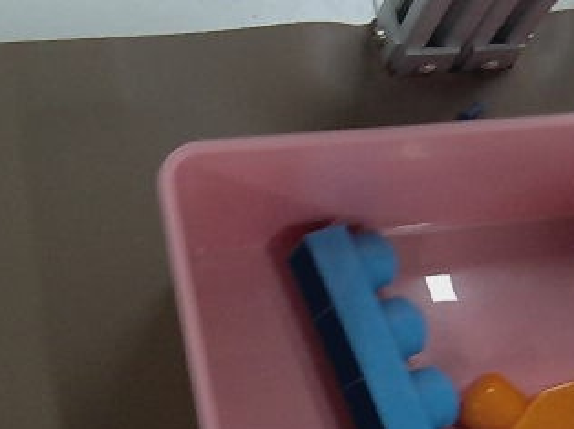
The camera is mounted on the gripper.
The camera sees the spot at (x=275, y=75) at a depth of 16 inches.
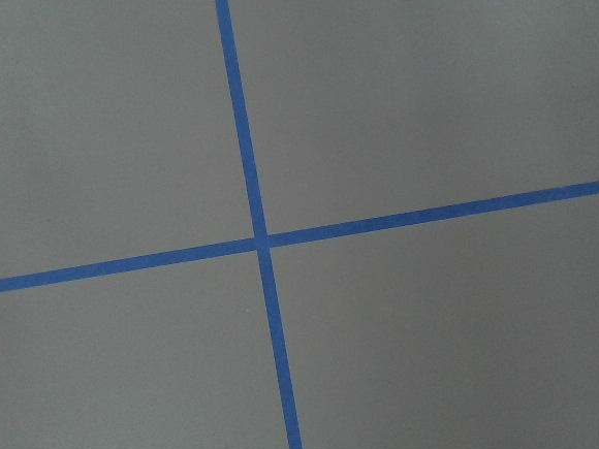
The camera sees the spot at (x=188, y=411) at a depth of 14 inches.
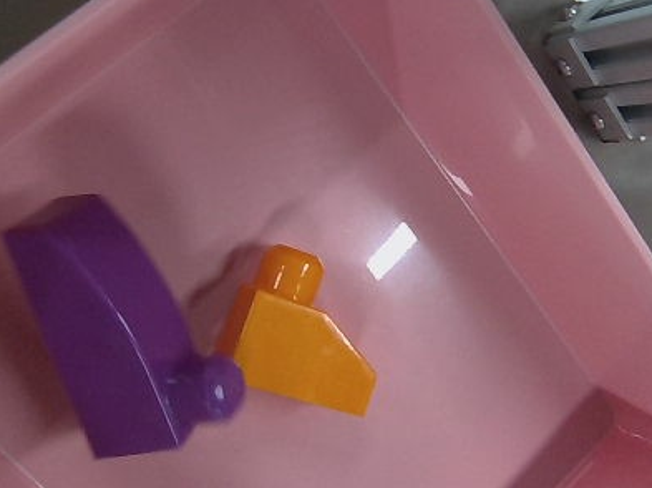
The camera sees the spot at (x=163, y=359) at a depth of 11 inches.
